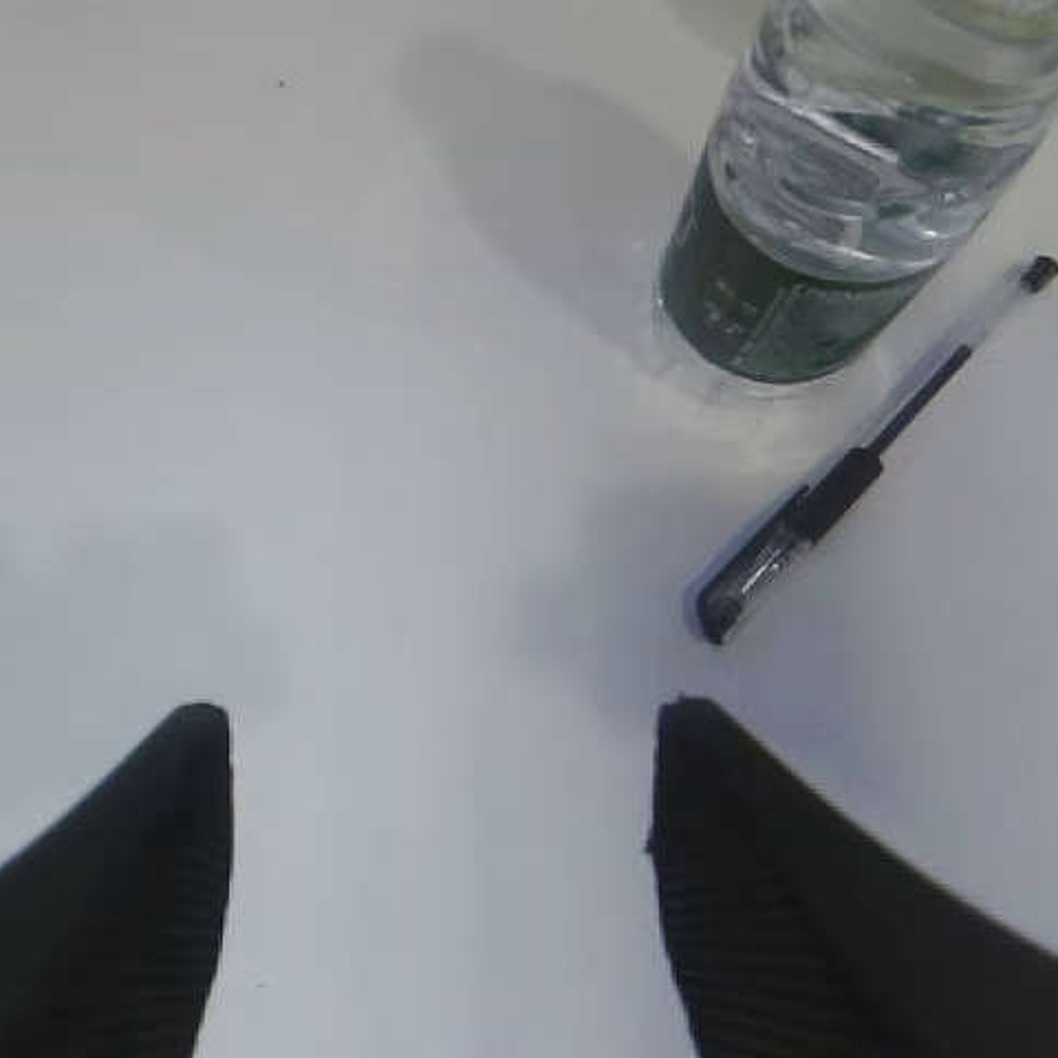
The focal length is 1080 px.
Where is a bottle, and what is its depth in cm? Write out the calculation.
Pixel: (878, 122)
Opposite edges: (722, 110), (983, 217)
Span in pixels = √((983 − 722)² + (217 − 110)²) = 282 px
Actual span ≈ 5.5 cm
Distance from the camera = focal length × actual span / span in pixels = 1080 × 5.5 / 282 = 21.1 cm
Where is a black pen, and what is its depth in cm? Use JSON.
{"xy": [814, 508], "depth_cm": 29.5}
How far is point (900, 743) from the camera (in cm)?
28.3
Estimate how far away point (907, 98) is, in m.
0.188
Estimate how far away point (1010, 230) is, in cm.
32.3
